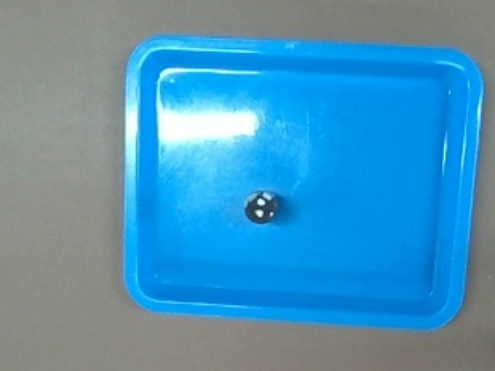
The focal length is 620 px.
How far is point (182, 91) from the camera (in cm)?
60.7
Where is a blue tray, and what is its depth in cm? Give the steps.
Pixel: (299, 173)
Edges: (125, 175), (473, 190)
Size in the image = √((473 − 125)² + (190 − 175)²) = 348 px
Real size ≈ 33.5 cm
Depth = focal length × real size / size in the image = 620 × 33.5 / 348 = 59.7 cm
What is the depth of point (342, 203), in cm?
62.0
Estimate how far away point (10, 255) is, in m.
0.642
